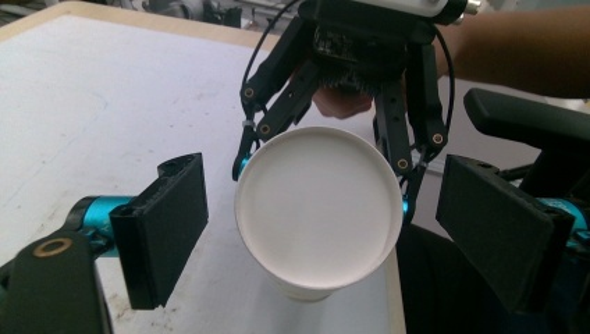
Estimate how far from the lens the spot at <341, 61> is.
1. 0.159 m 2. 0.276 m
1.

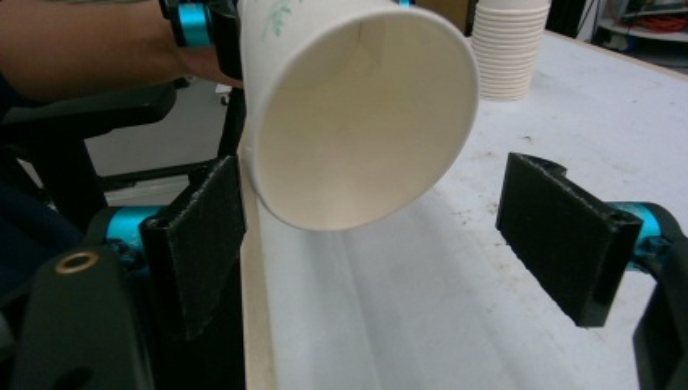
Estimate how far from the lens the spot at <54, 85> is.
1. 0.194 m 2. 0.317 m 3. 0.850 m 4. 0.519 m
2.

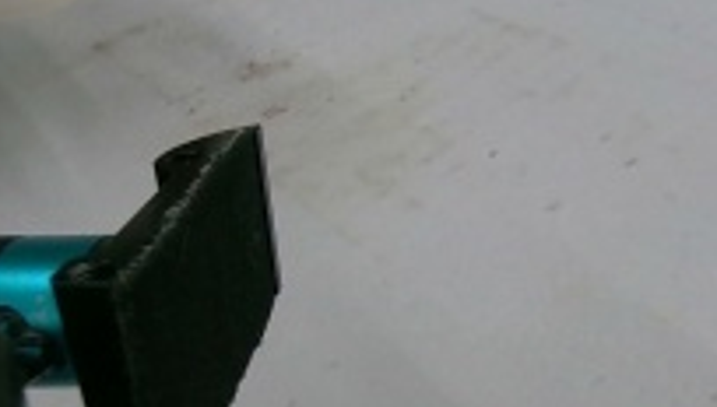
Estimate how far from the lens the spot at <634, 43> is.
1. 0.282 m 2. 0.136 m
1.

